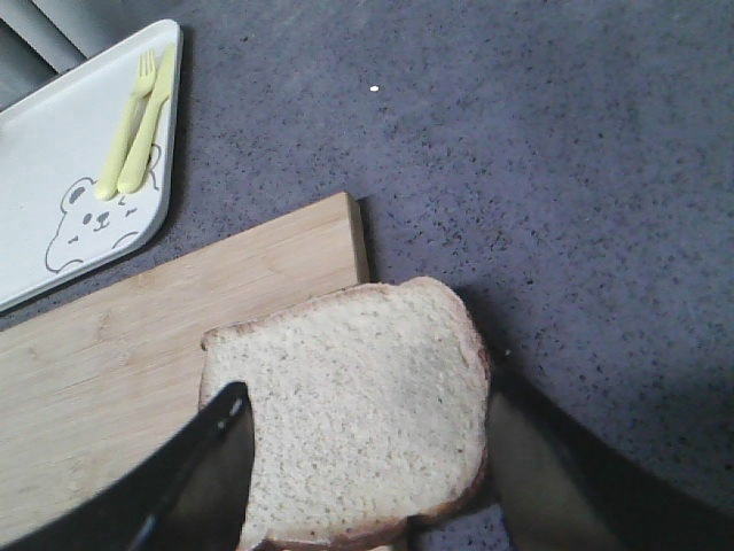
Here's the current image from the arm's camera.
point column 164, row 518 depth value = 2.7 inches
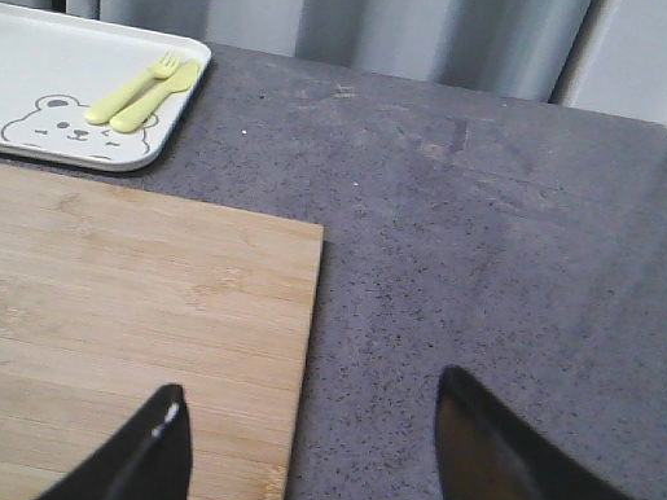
point column 39, row 237 depth value = 15.5 inches
